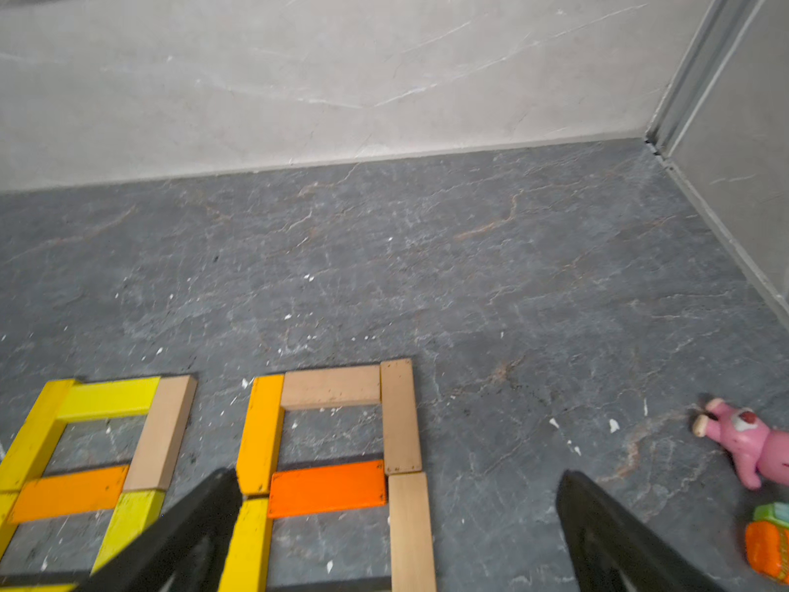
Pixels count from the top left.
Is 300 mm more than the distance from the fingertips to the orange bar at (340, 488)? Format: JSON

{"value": true}

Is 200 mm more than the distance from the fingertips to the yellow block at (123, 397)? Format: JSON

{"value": false}

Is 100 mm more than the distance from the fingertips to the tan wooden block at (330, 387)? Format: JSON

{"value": false}

